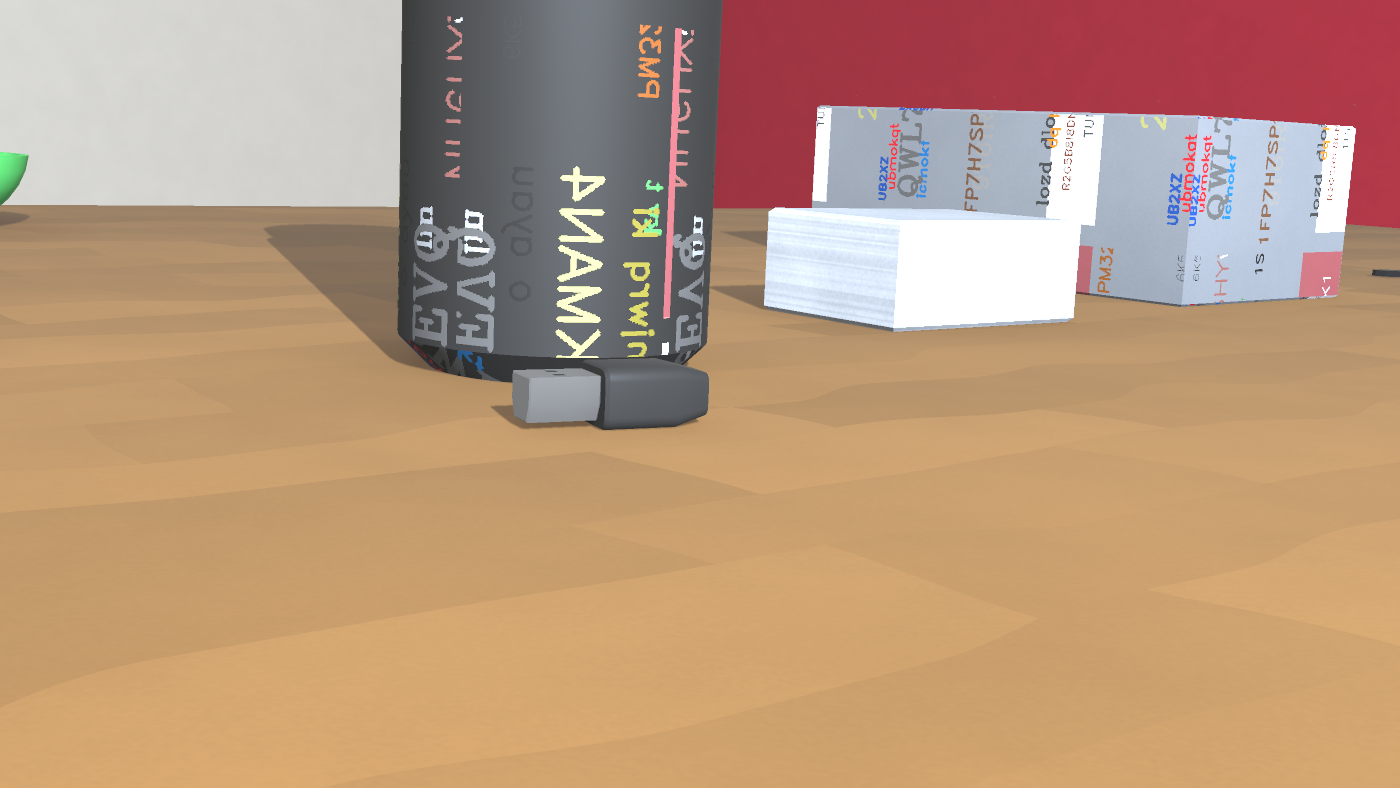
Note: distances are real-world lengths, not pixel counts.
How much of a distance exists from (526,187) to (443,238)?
19 mm

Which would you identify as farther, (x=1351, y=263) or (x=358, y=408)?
(x=1351, y=263)

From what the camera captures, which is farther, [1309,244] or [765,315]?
[1309,244]

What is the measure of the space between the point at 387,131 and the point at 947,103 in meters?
1.22

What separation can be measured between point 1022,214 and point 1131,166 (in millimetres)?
45

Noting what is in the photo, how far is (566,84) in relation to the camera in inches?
11.19

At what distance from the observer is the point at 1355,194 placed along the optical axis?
2898 millimetres

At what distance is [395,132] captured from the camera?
349.8 cm

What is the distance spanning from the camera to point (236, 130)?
325.2 cm

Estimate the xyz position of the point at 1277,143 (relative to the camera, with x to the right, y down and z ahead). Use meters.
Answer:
(0.186, -0.081, 0.523)

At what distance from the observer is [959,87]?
353.0cm

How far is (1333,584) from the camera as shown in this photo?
0.18 metres

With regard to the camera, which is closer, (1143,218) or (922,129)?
(1143,218)

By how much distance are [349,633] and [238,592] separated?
18 millimetres

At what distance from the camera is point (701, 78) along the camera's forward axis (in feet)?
0.98

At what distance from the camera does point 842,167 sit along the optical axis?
607 millimetres

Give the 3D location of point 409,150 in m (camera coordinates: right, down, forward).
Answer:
(-0.054, -0.045, 0.301)
